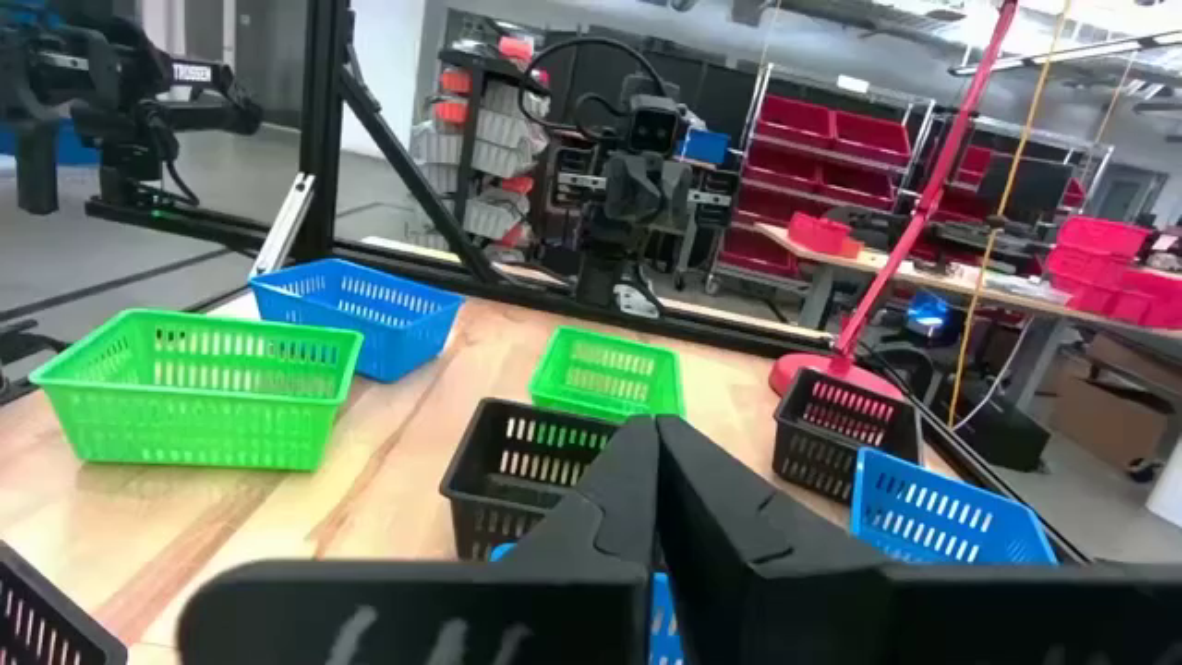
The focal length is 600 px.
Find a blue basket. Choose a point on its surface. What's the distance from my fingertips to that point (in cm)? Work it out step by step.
Where the fingertips would meet: pixel (652, 436), depth ≈ 10.9 cm
Blue basket: pixel (366, 298), depth ≈ 57.7 cm
Ahead = object depth − fingertip depth = 57.7 − 10.9 = 46.8 cm
Right of the fingertips ≈ -23.1 cm
Down from the fingertips ≈ -5.4 cm
Straight-line distance = √(ahead² + right² + down²) = √(46.8² + (-23.1)² + (-5.4)²) = 52.5 cm
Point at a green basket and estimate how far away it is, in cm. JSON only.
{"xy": [167, 372], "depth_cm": 40.4}
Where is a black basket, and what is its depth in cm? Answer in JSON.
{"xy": [822, 460], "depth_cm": 45.0}
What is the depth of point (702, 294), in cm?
421.9
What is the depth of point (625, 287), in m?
0.799
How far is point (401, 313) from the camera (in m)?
0.569
